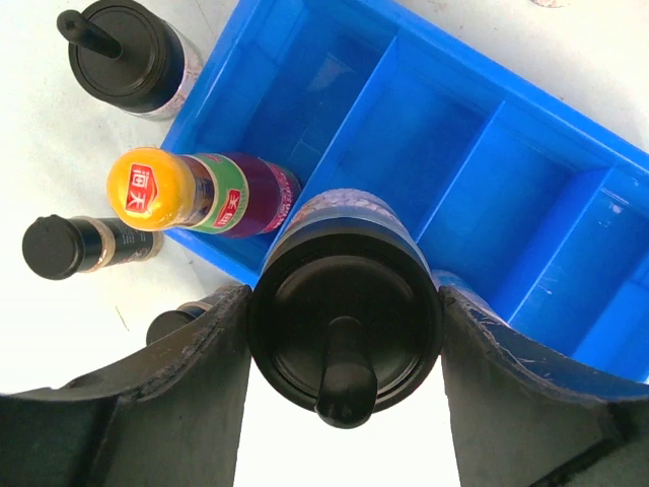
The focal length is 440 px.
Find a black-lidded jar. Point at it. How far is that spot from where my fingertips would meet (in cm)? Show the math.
Where the fingertips would meet: pixel (347, 296), depth ≈ 14.9 cm
Black-lidded jar: pixel (82, 244), depth ≈ 27.7 cm
Forward = object depth − fingertip depth = 27.7 − 14.9 = 12.8 cm
Right of the fingertips ≈ -17.1 cm
Down from the fingertips ≈ -1.8 cm
Total distance = √(forward² + right² + down²) = √(12.8² + (-17.1)² + (-1.8)²) = 21.4 cm
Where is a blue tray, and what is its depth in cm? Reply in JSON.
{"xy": [604, 253], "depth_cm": 33.8}
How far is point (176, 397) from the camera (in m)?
0.077
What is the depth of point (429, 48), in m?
0.267
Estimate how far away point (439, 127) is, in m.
0.341
